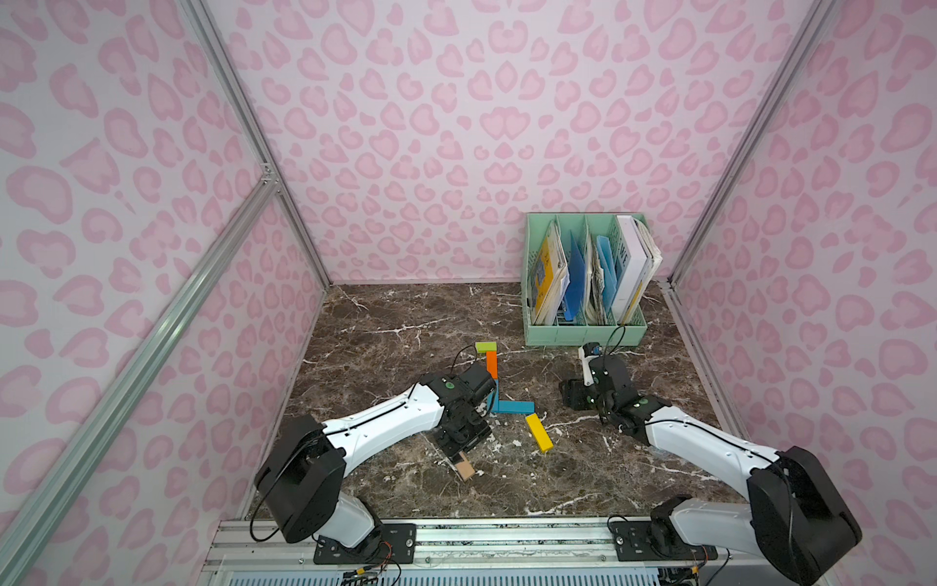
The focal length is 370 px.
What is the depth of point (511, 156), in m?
0.954
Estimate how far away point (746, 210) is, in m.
0.952
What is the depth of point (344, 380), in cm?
100.2
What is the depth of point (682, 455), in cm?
56.2
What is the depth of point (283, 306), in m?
1.044
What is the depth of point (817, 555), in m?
0.409
